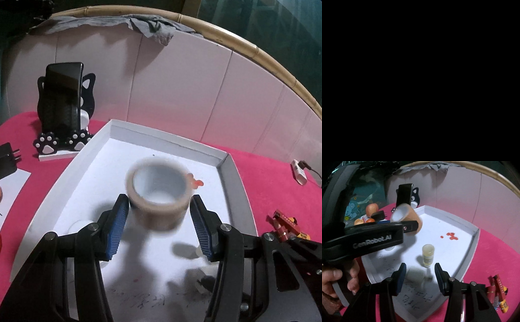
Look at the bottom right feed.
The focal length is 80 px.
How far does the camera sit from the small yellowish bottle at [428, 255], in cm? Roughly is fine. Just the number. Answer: 12
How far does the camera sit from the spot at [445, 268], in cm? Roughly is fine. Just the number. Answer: 16
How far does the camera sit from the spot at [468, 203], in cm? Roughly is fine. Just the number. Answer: 24
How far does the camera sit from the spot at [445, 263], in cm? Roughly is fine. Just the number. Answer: 17
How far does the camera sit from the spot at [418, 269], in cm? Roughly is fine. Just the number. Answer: 16
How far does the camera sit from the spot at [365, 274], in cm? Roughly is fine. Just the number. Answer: 15
